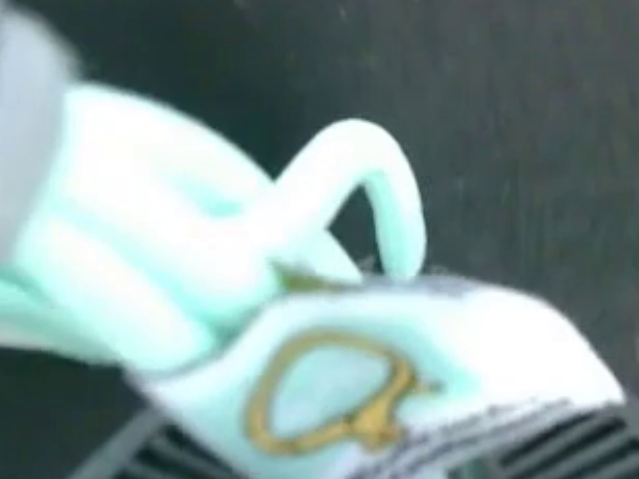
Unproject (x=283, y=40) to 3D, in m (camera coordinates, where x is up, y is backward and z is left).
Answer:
(0.051, -0.240, 0.010)

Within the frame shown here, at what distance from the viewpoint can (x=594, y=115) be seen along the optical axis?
8.71 inches

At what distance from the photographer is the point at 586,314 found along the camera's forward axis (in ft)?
0.692

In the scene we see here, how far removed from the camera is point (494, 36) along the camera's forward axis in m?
0.231

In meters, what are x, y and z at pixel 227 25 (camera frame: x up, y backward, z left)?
(0.055, -0.244, 0.024)

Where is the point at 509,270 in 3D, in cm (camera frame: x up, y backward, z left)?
(-0.8, -21.6, -4.4)

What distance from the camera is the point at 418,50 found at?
0.766 feet

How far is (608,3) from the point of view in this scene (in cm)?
22.7

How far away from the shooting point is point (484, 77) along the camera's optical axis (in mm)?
229

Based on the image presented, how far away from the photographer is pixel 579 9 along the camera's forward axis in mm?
229

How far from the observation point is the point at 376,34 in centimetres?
23.6

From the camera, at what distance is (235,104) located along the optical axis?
9.37 inches
